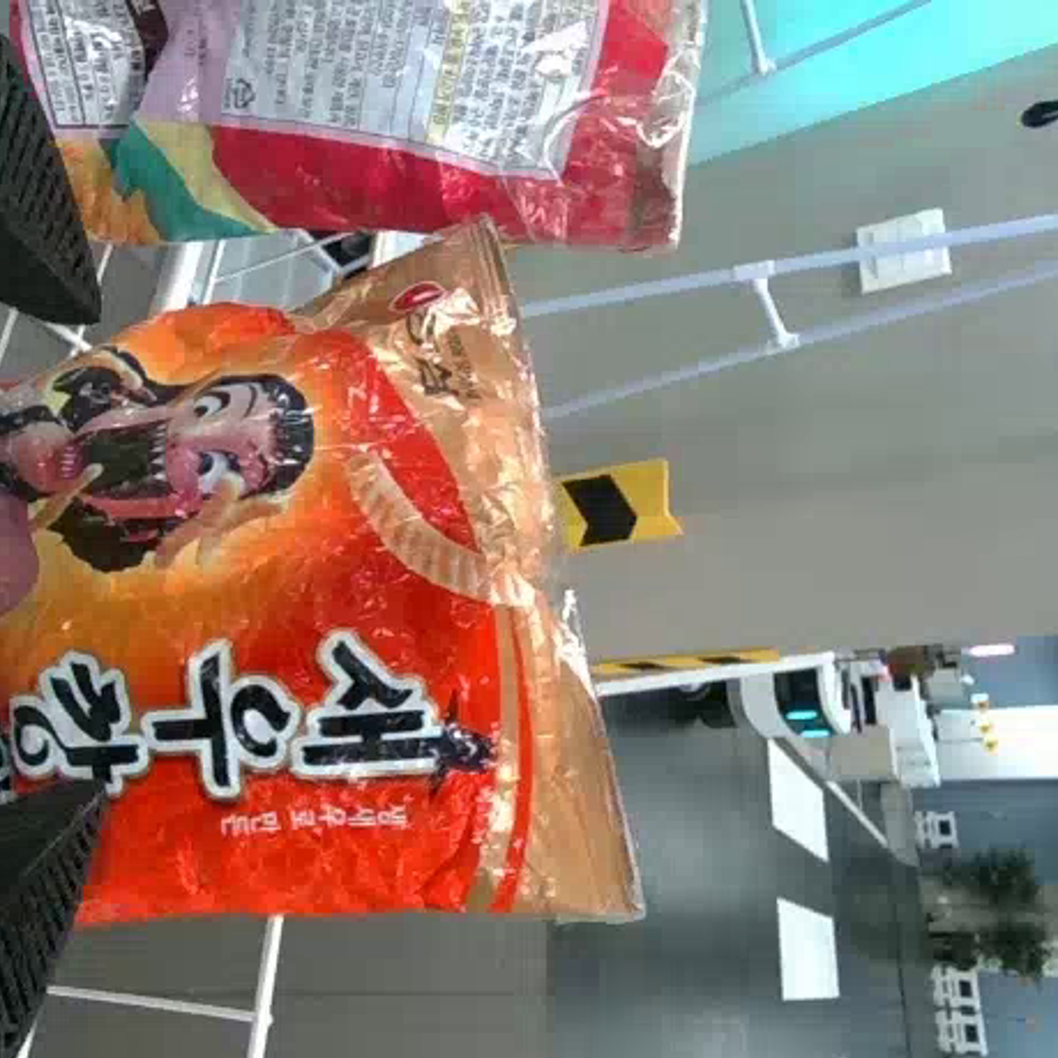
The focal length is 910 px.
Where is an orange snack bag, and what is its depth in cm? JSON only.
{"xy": [213, 570], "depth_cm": 18.7}
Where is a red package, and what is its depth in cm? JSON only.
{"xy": [208, 116], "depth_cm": 26.0}
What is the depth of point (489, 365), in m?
0.211
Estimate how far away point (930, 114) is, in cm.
140.5
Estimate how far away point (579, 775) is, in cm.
18.8
